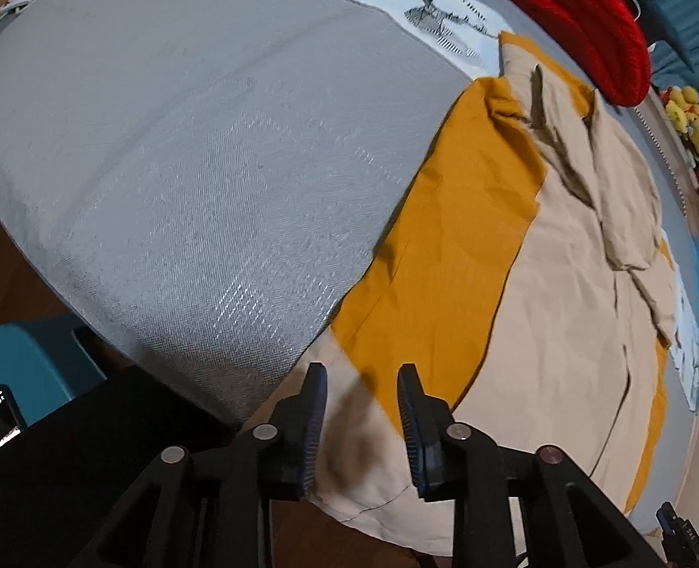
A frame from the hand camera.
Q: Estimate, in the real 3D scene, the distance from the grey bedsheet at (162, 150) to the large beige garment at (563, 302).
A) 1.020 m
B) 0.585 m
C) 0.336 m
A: C)
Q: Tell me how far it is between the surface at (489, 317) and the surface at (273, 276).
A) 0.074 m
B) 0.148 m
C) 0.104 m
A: B)
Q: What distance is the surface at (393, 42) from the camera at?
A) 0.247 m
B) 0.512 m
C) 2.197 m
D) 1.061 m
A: A)
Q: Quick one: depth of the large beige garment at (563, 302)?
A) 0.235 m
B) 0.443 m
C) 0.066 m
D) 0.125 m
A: A)
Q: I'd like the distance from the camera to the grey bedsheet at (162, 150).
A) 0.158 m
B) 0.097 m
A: A)
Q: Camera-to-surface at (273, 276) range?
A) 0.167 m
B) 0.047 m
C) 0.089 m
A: A)
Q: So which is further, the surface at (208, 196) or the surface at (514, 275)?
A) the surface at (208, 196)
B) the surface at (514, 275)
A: B)
